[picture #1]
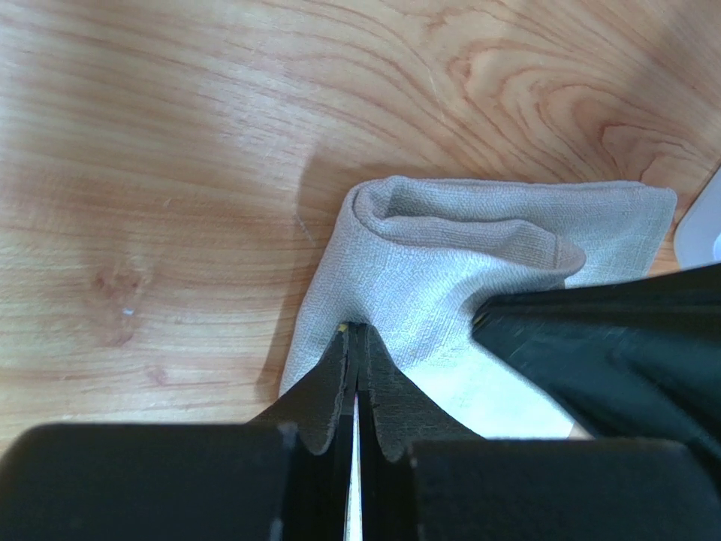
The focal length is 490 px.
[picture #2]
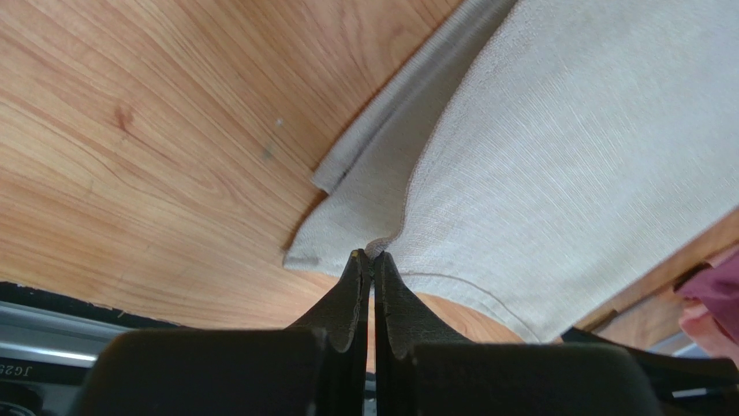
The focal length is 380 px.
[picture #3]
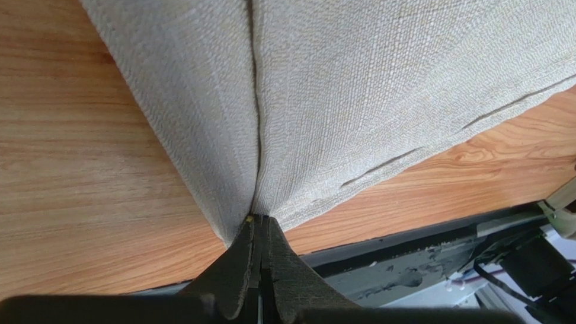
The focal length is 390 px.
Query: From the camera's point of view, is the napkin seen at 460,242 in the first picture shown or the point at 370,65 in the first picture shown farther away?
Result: napkin seen at 460,242 in the first picture shown
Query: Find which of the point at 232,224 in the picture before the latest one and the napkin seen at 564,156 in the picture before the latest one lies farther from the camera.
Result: napkin seen at 564,156 in the picture before the latest one
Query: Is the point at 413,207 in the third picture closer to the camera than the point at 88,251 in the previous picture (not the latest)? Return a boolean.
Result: False
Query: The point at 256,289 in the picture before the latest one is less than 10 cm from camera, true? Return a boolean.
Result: False
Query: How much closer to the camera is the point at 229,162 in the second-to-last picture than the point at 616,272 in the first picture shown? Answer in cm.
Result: 7.0
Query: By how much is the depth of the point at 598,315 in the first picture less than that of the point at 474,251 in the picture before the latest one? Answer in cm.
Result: 9.7
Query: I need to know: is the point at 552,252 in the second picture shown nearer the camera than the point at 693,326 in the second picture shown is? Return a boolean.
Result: True
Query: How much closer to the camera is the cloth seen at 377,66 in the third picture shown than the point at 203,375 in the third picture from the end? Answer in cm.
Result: 3.1
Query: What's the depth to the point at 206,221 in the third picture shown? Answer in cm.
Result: 14.6
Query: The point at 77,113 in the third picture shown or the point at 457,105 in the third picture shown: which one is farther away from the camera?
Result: point at 457,105 in the third picture shown
